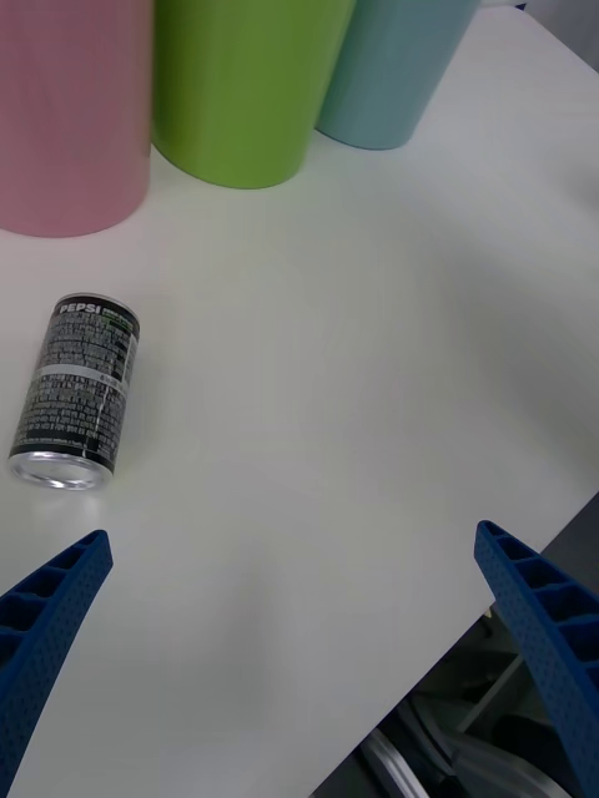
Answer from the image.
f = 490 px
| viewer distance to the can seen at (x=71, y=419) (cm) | 25.2 |
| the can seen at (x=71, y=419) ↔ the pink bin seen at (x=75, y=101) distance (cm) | 18.7 |
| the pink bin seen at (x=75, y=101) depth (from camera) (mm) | 283 |
